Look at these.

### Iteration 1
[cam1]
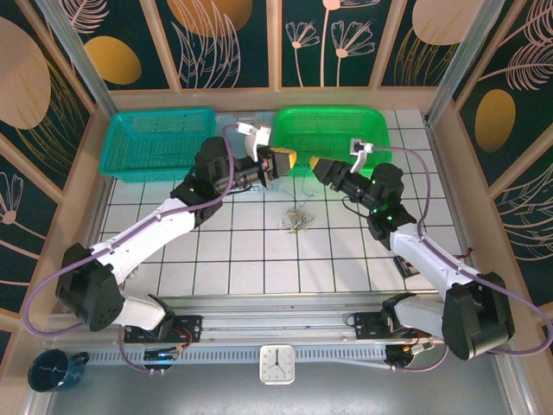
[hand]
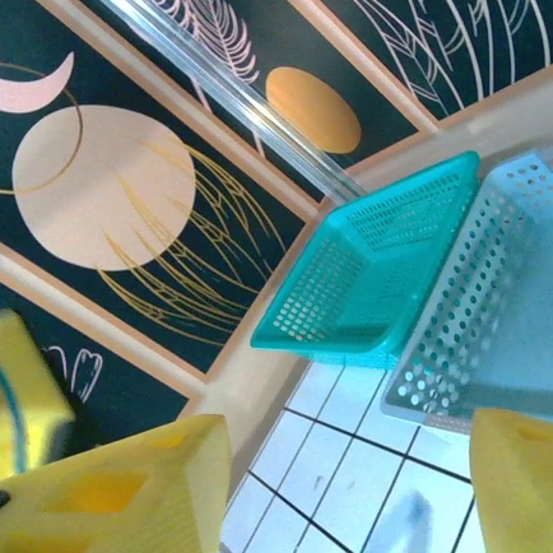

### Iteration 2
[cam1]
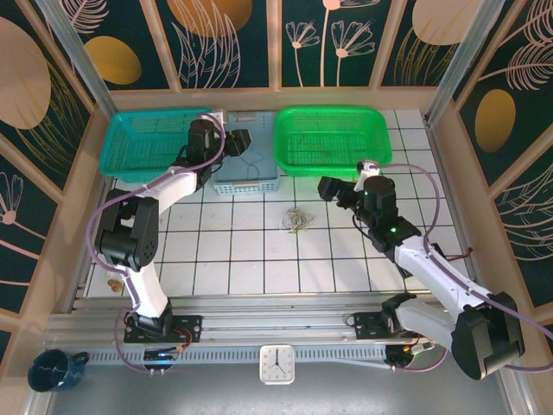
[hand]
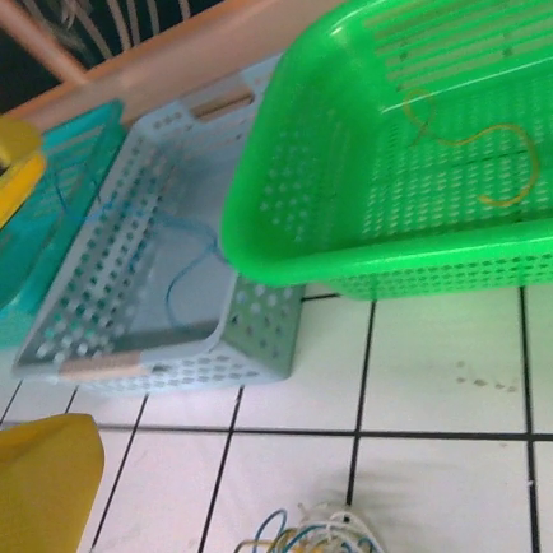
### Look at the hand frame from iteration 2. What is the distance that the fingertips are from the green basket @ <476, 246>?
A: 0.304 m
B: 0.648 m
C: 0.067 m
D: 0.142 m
D

